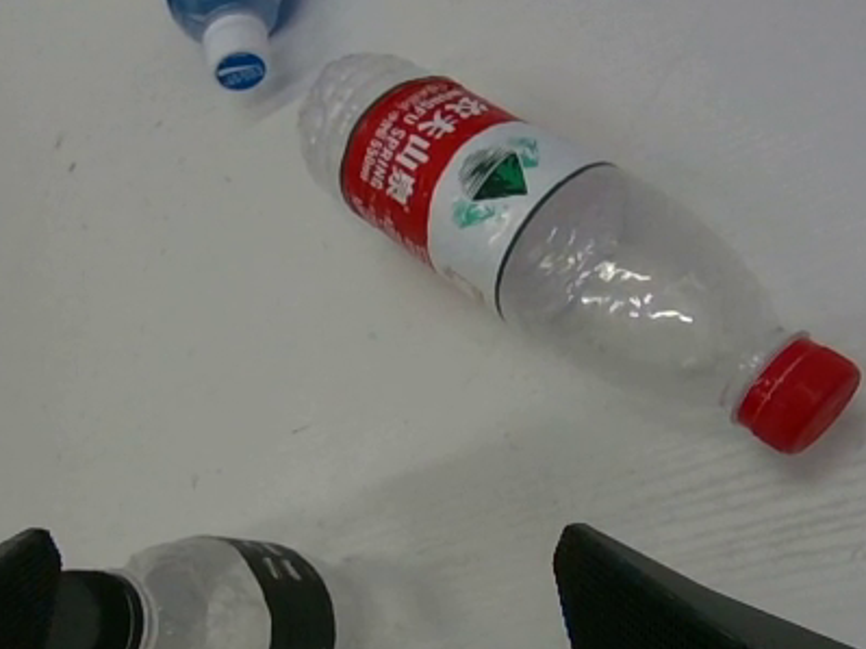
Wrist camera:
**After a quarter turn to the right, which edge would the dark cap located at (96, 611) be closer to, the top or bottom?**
top

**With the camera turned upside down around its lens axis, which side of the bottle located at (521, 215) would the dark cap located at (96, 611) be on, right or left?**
right

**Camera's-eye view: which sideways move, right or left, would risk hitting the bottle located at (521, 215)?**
right

